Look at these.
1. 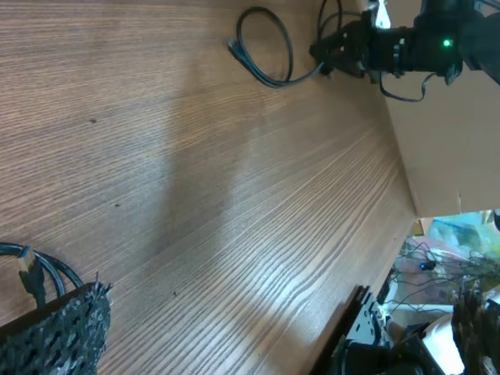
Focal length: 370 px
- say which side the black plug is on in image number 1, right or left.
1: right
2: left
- 2: left
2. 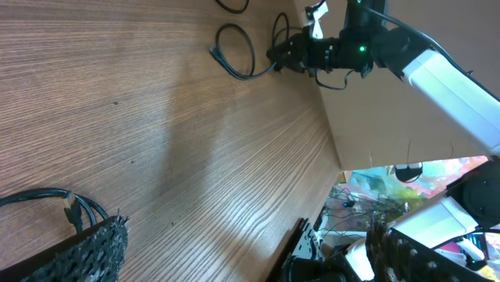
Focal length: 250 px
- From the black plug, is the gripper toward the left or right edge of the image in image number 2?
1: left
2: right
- 2: right
